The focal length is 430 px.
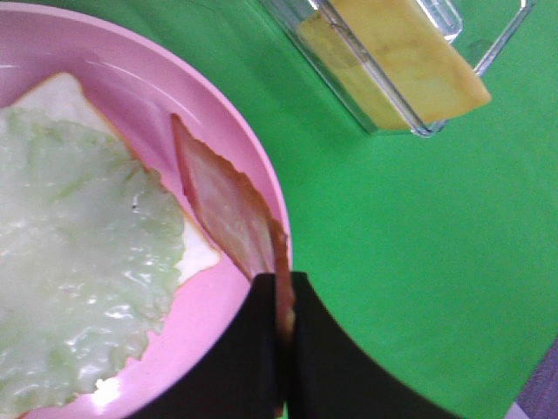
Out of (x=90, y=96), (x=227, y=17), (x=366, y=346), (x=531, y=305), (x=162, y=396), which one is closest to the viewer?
(x=162, y=396)

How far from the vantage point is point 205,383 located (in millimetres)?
68

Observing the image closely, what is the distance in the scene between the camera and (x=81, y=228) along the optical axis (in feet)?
0.585

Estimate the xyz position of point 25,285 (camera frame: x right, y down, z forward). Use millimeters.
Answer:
(-99, 37, 171)

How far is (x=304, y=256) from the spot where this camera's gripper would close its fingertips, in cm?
13.5

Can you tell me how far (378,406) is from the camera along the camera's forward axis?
0.199 ft

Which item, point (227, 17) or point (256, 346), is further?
point (227, 17)

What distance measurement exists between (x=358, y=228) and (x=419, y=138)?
0.255ft

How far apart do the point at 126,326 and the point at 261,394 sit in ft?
0.456

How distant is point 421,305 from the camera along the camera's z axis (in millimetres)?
289

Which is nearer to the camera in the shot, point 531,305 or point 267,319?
point 267,319

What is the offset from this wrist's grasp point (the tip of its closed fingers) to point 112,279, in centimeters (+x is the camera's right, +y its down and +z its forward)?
(-7.0, 0.6, 6.3)

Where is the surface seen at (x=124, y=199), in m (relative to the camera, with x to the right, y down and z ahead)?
(-0.065, 0.004, 0.184)

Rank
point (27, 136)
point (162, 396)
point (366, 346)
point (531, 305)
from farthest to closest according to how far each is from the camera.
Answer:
point (531, 305) → point (366, 346) → point (27, 136) → point (162, 396)

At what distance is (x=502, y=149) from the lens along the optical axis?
0.326 metres

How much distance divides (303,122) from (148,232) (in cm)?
11.5

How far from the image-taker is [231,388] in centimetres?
6.6

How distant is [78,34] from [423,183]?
0.222 meters

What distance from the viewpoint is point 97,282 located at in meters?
0.181

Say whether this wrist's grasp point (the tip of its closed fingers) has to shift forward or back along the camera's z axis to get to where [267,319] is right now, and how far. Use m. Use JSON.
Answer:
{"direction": "back", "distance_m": 0.030}

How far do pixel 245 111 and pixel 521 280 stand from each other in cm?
25.0

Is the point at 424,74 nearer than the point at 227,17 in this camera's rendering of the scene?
Yes

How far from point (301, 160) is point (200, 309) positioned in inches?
3.98

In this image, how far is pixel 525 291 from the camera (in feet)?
1.088

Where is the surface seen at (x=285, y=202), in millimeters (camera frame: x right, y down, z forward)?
(5, 7, 250)

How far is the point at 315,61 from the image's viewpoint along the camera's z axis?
254 mm

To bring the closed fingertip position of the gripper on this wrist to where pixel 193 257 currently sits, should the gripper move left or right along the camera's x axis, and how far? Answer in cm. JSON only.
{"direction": "left", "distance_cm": 3.9}
